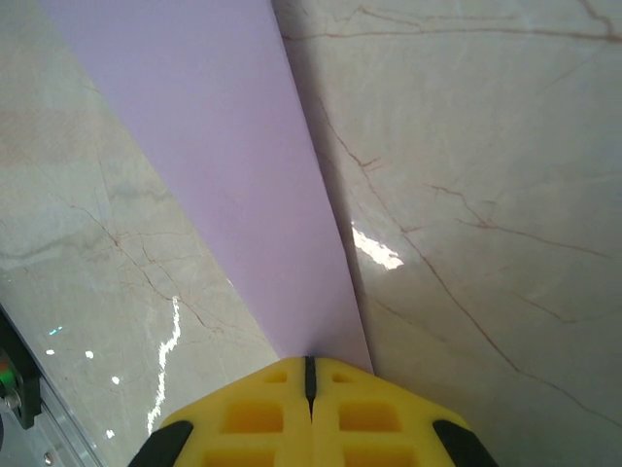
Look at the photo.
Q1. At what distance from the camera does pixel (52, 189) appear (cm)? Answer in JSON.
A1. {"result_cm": 16.8}

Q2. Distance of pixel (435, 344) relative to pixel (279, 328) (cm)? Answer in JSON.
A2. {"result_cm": 3.9}

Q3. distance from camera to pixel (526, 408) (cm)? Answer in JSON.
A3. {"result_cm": 6.6}

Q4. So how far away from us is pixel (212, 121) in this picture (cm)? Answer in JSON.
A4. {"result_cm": 9.0}

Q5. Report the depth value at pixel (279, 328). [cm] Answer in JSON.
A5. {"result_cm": 9.6}

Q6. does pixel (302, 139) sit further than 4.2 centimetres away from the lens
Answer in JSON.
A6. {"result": true}

